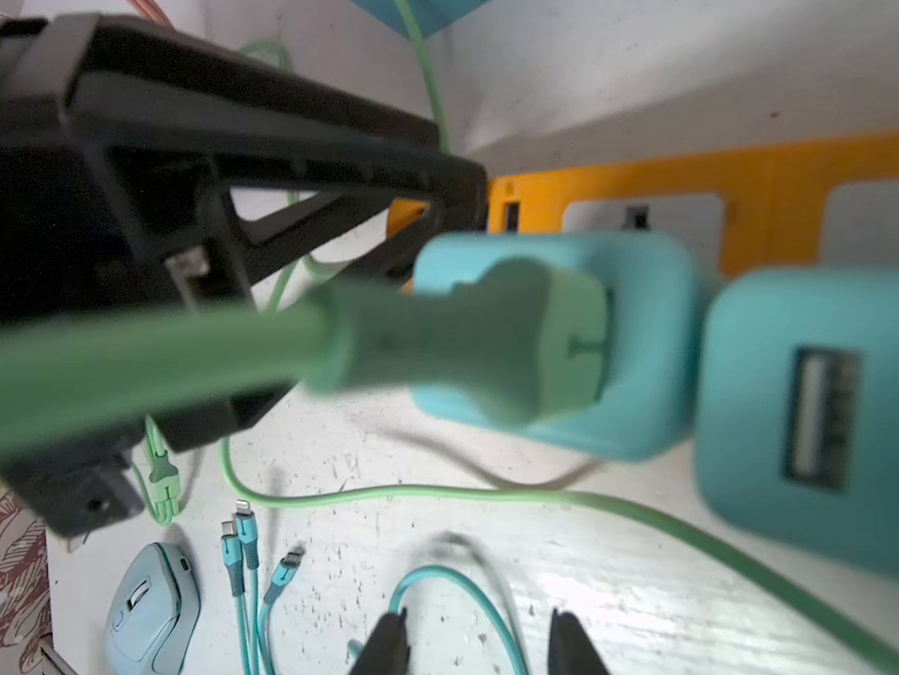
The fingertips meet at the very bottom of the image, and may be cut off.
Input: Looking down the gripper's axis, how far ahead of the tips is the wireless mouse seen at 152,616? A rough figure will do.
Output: Around 14 centimetres forward.
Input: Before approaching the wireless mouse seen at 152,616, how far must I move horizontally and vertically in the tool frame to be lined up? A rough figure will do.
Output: It's 20 centimetres left and 18 centimetres down.
